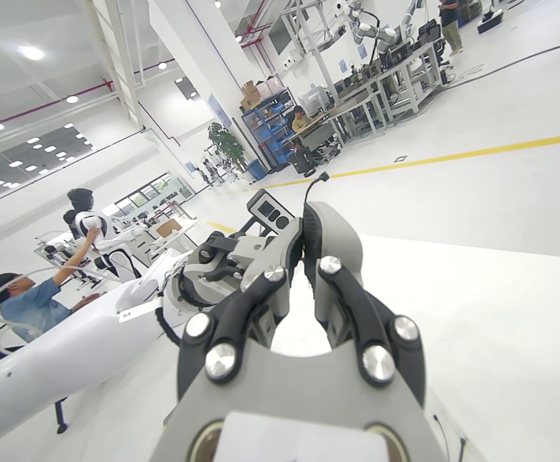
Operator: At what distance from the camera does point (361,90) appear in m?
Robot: 3.18 m
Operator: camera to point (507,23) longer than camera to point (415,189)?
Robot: yes
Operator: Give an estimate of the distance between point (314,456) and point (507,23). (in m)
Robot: 7.02 m
